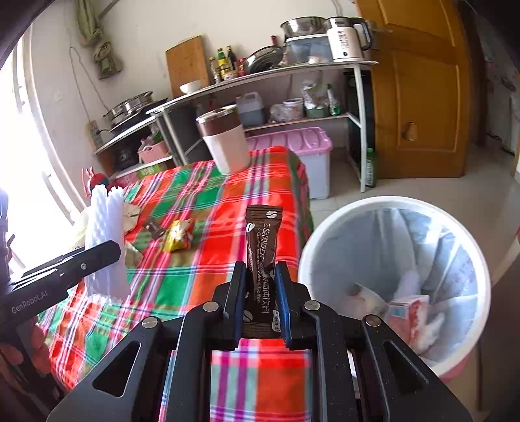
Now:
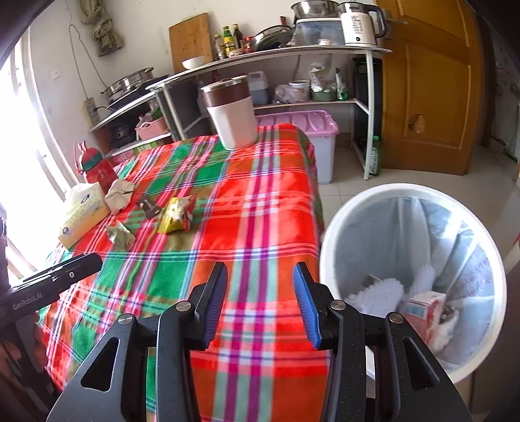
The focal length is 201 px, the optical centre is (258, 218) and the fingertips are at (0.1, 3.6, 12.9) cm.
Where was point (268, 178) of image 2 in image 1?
[258, 200]
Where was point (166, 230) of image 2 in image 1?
[170, 249]
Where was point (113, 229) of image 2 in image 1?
[123, 248]
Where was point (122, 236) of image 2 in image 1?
[131, 255]
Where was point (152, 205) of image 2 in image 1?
[157, 228]
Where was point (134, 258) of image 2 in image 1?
[143, 274]
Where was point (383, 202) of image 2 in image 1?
[363, 215]
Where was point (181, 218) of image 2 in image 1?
[183, 238]
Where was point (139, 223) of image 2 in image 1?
[146, 243]
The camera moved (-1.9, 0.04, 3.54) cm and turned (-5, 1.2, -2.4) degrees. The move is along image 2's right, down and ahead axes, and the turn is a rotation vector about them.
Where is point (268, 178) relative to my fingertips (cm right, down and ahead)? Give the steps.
Same point in image 1: (258, 200)
Lens distortion: small
Corrected for the turn = (258, 200) rotated by (5, -1.2, 2.4) degrees = (255, 182)
Parallax in x = 255 - 268 = -13 px
Pixels from centre = 255 - 258 = -3 px
Depth = (focal length * move right - pixels from centre * move ahead) / parallax = (201 * (-1.9) - (-3) * 3.54) / (-13) = (-381.9 - (-10.62)) / (-13) = -371.28 / (-13) = 28.6 cm
Right of the camera ≈ 1.5 cm
Down from the camera ≈ -5.8 cm
From the fingertips = (right, down, depth) - fingertips = (1.5, -5.8, 28.6) - (0.1, 3.6, 12.9) = (1.4, -9.4, 15.7) cm
Between the fingers? no
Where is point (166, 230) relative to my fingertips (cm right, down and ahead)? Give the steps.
Same point in image 1: (170, 249)
Lens distortion: small
Corrected for the turn = (170, 249) rotated by (5, -1.2, 2.4) degrees = (165, 228)
Parallax in y = 228 - 230 = -2 px, too small to triangulate
Estimated depth ≈ 23.3 cm
Right of the camera ≈ -11.5 cm
Down from the camera ≈ 1.5 cm
From the fingertips = (right, down, depth) - fingertips = (-11.5, 1.5, 23.3) - (0.1, 3.6, 12.9) = (-11.6, -2.1, 10.4) cm
Between the fingers? no
